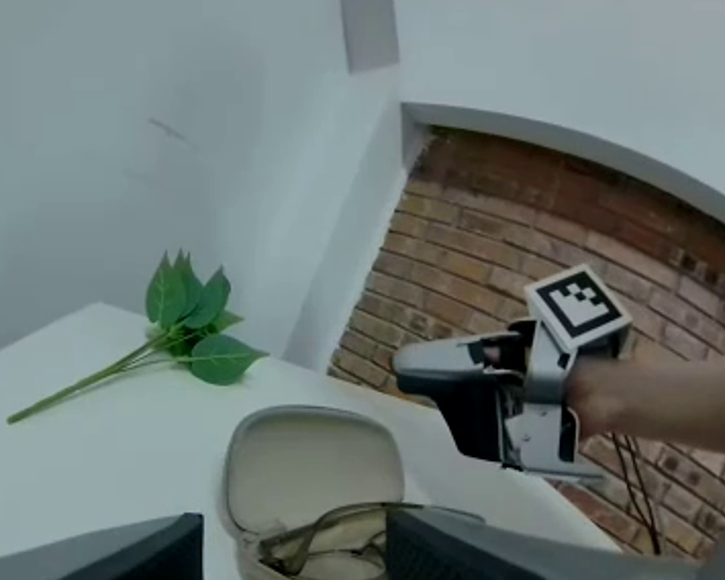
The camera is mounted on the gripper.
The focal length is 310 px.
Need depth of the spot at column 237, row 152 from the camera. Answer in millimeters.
594 mm
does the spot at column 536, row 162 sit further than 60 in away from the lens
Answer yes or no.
no
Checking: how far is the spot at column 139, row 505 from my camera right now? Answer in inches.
4.5 in
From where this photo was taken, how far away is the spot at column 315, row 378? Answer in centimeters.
47.9 cm
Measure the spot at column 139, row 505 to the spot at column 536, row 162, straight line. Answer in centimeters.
97.4 cm
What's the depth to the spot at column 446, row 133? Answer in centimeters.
88.2 cm
